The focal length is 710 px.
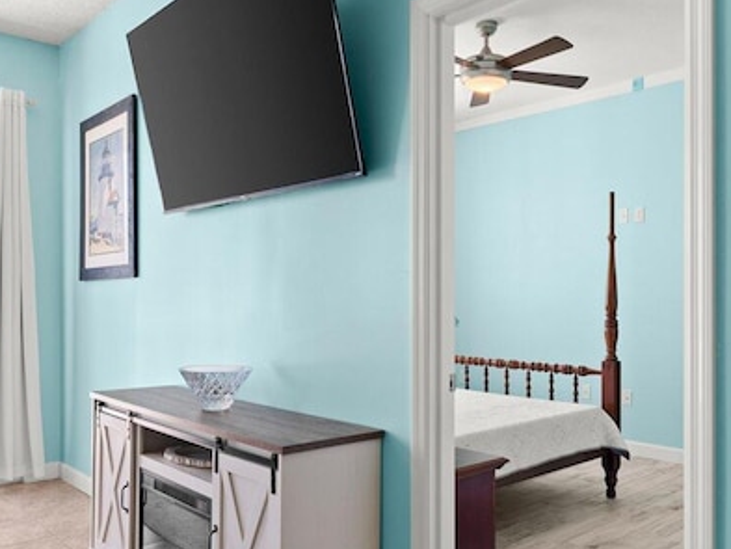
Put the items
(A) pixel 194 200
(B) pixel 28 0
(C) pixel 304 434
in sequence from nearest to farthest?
(C) pixel 304 434 → (A) pixel 194 200 → (B) pixel 28 0

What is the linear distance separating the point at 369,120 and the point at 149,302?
6.02ft

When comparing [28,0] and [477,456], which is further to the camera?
[28,0]

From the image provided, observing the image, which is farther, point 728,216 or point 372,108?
point 372,108

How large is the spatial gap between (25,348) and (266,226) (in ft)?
7.53

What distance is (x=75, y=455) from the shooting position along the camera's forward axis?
428 cm

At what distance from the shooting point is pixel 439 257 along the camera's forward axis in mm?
2071

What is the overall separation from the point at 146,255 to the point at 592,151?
3.27 m

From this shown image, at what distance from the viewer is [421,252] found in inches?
81.4

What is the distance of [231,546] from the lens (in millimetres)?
2114

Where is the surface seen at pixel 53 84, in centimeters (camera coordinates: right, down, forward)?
(-198, -120, 454)

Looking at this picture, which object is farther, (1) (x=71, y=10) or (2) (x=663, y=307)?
(2) (x=663, y=307)

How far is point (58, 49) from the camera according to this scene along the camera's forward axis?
15.0ft

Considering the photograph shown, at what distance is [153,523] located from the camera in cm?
258

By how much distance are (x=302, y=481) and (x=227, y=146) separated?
4.43 ft

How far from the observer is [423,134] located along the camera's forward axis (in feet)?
6.82

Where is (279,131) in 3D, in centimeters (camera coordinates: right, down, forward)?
(-29, -49, 244)

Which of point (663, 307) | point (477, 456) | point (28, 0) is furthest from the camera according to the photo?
point (663, 307)

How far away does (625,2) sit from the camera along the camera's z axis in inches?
142

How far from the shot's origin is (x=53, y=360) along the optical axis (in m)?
4.47

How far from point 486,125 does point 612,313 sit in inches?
90.2

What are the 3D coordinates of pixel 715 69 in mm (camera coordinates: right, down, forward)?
(709, -414, 1441)

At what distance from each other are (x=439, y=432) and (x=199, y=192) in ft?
5.04
